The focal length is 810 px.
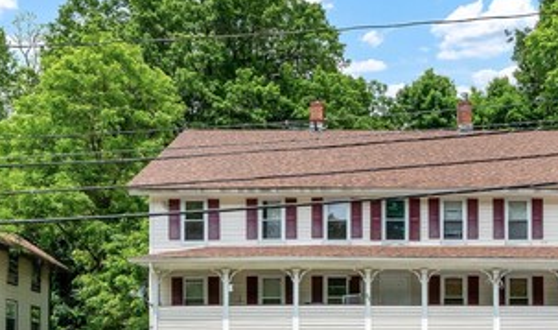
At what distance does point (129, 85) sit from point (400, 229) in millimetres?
16846

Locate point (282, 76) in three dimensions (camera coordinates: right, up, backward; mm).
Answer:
(315, 5701, -53638)

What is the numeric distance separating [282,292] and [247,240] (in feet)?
7.14

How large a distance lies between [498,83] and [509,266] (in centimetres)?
3362

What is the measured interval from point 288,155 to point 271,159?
64 centimetres

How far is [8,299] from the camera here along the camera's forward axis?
39.1 metres

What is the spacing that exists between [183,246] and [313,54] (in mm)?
29221

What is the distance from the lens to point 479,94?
5572cm

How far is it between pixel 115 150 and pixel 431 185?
1580 cm

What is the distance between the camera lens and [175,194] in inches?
1122

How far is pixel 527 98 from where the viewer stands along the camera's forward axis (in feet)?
178

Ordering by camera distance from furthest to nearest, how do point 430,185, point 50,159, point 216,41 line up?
1. point 216,41
2. point 50,159
3. point 430,185

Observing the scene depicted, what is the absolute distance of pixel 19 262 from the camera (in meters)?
40.4

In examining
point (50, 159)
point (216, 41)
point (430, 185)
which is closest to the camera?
point (430, 185)

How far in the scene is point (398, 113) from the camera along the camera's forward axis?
49299mm

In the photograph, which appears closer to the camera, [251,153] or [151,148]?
[251,153]

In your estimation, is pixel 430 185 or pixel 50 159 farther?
pixel 50 159

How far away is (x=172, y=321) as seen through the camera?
88.5ft

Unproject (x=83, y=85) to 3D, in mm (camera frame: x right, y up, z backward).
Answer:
(-8391, 3399, -37410)

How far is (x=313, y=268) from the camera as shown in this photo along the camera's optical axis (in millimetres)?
26947

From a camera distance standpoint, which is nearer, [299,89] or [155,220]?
[155,220]

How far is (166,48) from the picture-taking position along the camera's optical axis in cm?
5163

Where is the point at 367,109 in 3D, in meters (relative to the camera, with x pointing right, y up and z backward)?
(5.81, 3.63, -53.38)
